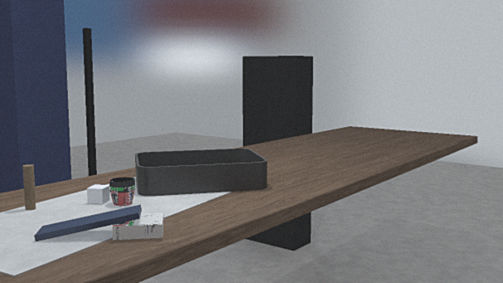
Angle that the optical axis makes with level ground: 8°
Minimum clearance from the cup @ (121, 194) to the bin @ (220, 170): 41 mm
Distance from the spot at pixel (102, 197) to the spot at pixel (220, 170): 235 mm
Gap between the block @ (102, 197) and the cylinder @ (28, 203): 89 mm
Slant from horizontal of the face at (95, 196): 90°
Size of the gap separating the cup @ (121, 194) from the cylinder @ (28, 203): 128 mm
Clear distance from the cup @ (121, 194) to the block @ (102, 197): 11 mm
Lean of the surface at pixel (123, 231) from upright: 0°
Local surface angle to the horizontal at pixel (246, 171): 90°
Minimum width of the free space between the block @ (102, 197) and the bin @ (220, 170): 64 mm
